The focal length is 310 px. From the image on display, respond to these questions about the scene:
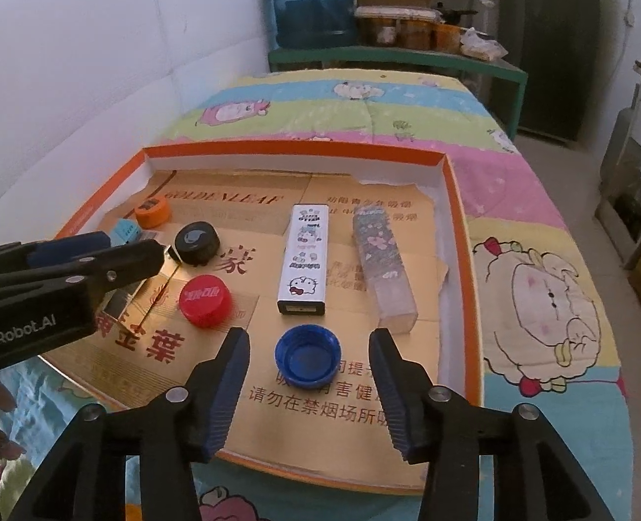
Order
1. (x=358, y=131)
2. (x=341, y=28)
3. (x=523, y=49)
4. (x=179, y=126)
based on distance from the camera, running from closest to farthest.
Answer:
(x=358, y=131) < (x=179, y=126) < (x=341, y=28) < (x=523, y=49)

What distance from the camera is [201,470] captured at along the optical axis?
0.108 meters

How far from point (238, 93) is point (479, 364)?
561mm

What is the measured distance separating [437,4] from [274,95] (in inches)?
71.96

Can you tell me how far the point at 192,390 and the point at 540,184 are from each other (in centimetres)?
33.6

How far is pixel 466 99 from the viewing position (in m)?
0.428

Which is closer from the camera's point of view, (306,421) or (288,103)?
(306,421)

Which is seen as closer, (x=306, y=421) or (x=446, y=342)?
(x=306, y=421)

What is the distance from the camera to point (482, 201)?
0.753 feet

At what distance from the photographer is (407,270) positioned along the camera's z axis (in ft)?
0.586

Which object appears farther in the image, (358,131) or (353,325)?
(358,131)

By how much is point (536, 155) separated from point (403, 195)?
1694 millimetres

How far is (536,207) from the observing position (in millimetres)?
223

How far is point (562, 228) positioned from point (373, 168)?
17.7cm

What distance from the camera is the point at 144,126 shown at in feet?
1.201

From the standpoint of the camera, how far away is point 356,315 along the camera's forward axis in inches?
6.39

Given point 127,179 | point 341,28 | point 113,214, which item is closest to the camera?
point 113,214

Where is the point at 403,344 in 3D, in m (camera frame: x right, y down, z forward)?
(0.042, 0.043, 0.149)

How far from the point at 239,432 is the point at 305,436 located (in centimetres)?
3.1

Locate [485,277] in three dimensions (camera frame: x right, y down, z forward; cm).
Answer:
(10.6, 1.1, 17.7)

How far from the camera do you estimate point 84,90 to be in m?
0.242

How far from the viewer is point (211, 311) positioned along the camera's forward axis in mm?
155

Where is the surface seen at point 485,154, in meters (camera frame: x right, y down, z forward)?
(0.180, -0.114, 0.286)
